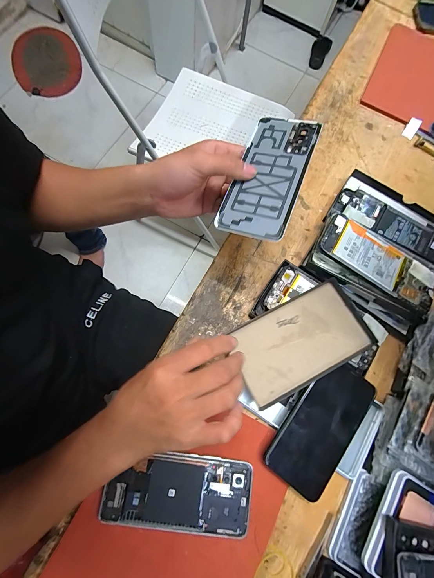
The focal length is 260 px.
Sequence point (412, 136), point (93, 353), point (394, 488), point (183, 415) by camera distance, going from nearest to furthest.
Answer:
point (183, 415) < point (394, 488) < point (93, 353) < point (412, 136)

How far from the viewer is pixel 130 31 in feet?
4.033

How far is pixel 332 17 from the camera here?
5.356ft

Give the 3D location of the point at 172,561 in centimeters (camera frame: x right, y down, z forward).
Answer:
(-4.8, 29.4, 27.7)

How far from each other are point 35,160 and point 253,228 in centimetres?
32.7

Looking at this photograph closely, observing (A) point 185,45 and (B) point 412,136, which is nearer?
(B) point 412,136

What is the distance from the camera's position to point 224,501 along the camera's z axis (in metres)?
0.291

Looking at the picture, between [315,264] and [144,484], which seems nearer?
[144,484]

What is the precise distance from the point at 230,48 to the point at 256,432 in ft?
6.037

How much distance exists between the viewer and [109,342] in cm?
42.0

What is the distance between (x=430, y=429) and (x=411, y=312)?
0.474ft

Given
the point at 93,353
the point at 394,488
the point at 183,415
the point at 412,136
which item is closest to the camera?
the point at 183,415

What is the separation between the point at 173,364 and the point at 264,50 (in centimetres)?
182.3

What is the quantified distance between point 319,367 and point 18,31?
186.7cm

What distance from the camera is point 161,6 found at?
1022 mm

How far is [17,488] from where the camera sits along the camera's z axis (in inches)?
9.35

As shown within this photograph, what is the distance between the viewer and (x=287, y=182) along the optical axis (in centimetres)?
28.6

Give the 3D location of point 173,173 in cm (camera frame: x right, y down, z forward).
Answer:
(-4.7, -12.3, 28.2)

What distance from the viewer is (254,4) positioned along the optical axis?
4.613 ft

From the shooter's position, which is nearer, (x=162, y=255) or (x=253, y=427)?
(x=253, y=427)

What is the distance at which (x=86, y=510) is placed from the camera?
28.0 cm

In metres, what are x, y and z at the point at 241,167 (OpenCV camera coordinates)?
(0.026, -0.130, 0.286)

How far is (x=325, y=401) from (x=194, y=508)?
0.629ft
